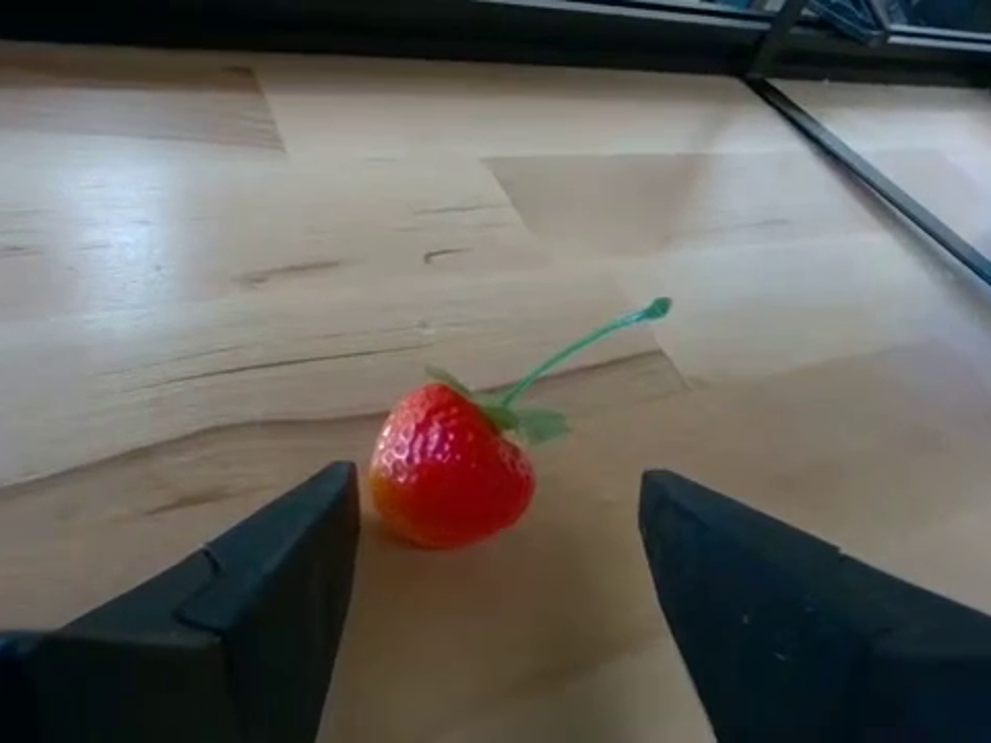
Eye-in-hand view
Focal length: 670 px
- If the end effector should aim straight at the strawberry at [451, 465], what in-plane move is needed?
- 0.01 metres to the left, 0.01 metres up.
- Estimate the distance from the camera to the strawberry at [451, 465].
- ~0.10 metres.
